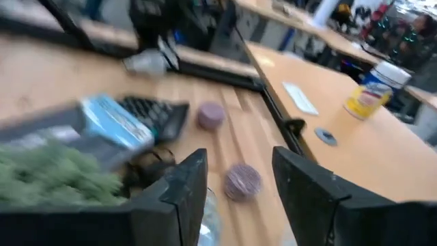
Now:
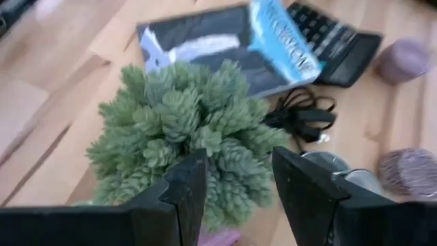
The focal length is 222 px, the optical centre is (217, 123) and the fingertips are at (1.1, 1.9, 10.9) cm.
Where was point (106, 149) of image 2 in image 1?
out of view
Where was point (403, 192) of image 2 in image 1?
[241, 194]
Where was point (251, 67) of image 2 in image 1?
[94, 147]
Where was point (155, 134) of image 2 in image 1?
out of view
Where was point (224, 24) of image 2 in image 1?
[58, 122]
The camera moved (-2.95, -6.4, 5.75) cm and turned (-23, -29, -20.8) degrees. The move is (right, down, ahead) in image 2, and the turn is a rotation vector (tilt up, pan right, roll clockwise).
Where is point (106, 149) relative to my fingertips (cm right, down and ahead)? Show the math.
In image 1: out of view, so can't triangulate
Depth by eye ≈ 15.8 cm
Right of the camera = (x - centre x) * depth / focal length = (106 - 217) * 15.8 / 222 = -7.9 cm
Down from the camera = (y - centre y) * depth / focal length = (149 - 123) * 15.8 / 222 = 1.9 cm
Offset = (right, down, depth) - fingertips = (-7.9, 1.9, 15.8) - (1.1, 1.9, 10.9) = (-9.0, 0.0, 4.9) cm
Is that point where the fingertips would close? no
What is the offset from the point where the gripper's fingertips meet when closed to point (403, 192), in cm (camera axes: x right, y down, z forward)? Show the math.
In image 1: (241, 194)
Lens distortion: small
Corrected for the turn = (241, 194) rotated by (23, 29, 20.8) degrees = (351, 134)
Disparity in y = 134 - 192 = -58 px
Pixels from centre = 134 - 123 = 11 px
Depth = (focal length * move down - pixels from centre * move ahead) / disparity = (222 * (-6.4) - 11 * 5.75) / (-58) = (-1420.8 - 63.25) / (-58) = -1484.05 / (-58) = 25.6 cm
Right of the camera ≈ 21.8 cm
Down from the camera ≈ 8.0 cm
Offset = (right, down, depth) - fingertips = (21.8, 8.0, 25.6) - (1.1, 1.9, 10.9) = (20.7, 6.1, 14.7) cm
Is that point where the fingertips would close? no
